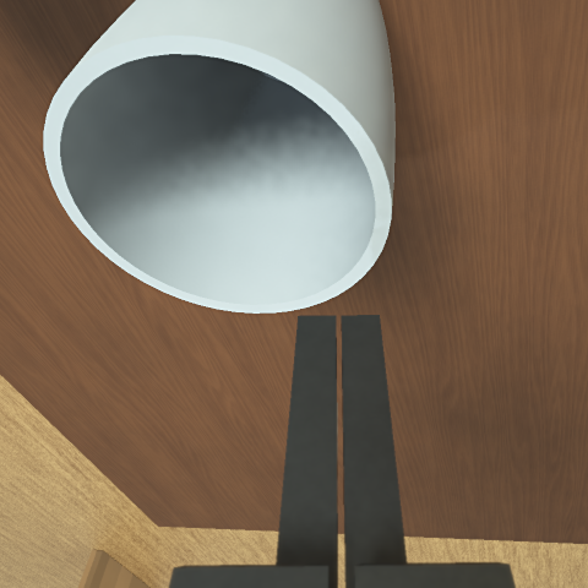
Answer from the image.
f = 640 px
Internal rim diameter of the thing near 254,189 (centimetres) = 7.4cm
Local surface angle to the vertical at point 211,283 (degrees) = 1°
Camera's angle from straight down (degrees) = 50°
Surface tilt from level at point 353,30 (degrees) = 85°
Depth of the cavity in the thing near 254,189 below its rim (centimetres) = 9.7cm
